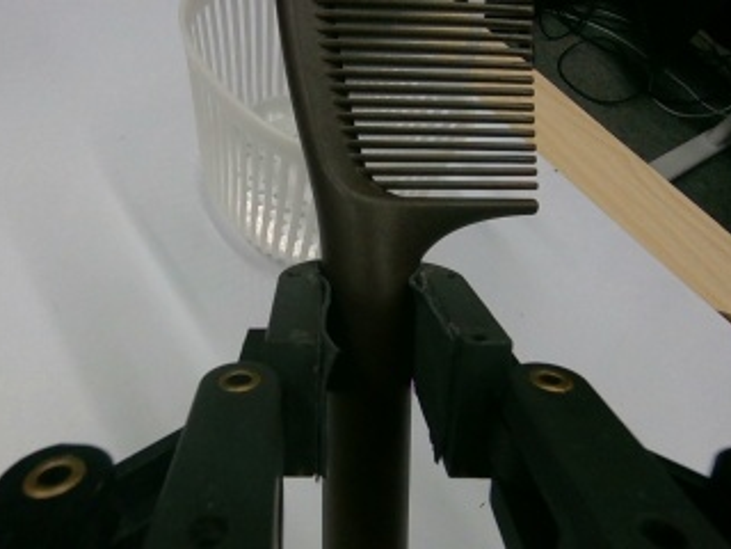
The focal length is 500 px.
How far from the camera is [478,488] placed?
0.723ft

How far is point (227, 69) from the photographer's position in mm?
262

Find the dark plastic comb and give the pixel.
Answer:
[414, 126]

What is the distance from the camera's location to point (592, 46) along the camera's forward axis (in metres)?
1.613

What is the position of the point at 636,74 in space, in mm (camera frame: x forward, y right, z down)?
(1575, 821, -610)

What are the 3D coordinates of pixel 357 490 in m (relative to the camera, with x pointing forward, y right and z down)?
(0.091, -0.002, 0.040)

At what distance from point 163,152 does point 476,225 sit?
18.7cm

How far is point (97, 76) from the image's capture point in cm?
29.8

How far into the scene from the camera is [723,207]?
135.0cm

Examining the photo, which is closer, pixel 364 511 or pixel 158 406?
pixel 364 511

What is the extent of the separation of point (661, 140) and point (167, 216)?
5.051 feet

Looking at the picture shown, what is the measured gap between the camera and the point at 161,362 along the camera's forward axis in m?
0.218

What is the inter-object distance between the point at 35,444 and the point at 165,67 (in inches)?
9.43

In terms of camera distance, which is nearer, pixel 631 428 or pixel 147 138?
pixel 631 428

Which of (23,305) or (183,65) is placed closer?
(23,305)

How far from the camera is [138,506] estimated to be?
61 millimetres

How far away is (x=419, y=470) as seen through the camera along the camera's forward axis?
21.9 cm

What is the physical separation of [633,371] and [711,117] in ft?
5.222
